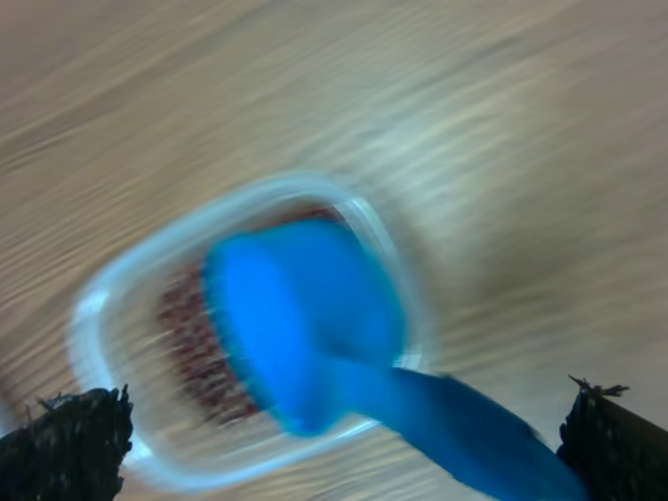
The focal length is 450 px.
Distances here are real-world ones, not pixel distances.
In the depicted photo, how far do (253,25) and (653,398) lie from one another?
0.298m

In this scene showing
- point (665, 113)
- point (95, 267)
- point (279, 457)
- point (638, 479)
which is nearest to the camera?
point (638, 479)

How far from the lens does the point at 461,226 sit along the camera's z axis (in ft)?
0.793

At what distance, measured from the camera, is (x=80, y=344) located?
31.0cm

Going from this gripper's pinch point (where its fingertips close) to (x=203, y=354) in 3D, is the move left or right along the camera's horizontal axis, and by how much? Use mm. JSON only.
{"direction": "left", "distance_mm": 74}

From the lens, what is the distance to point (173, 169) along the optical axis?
0.928ft

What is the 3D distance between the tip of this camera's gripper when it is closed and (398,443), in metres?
0.186

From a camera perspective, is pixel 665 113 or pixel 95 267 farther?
pixel 95 267

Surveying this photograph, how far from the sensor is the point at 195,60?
0.898 feet

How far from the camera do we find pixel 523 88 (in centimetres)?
22.8

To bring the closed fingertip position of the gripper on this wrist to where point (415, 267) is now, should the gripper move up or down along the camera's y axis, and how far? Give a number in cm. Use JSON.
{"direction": "up", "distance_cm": 2.5}

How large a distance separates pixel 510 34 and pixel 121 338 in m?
0.258

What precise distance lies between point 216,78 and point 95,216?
121 mm

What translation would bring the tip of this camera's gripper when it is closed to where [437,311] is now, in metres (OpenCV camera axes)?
(0.054, -0.001, 0.154)

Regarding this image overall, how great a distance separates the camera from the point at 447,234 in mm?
244

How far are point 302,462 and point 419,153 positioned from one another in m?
0.197

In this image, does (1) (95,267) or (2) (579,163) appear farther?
(1) (95,267)

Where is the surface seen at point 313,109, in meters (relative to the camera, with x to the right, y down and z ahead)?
(-0.011, -0.081, 0.257)

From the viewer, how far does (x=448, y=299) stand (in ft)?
0.808

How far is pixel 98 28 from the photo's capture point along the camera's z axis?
289mm

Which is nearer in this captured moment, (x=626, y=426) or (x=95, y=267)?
(x=626, y=426)

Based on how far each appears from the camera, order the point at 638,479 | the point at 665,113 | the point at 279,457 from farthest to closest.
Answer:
the point at 279,457 > the point at 665,113 > the point at 638,479

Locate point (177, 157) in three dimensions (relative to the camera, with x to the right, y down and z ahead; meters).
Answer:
(-0.096, -0.057, 0.281)

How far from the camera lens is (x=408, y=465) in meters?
0.260

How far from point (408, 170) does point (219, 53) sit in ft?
0.438

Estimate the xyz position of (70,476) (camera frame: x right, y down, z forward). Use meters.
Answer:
(-0.046, 0.039, 0.080)

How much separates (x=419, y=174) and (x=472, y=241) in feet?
0.152
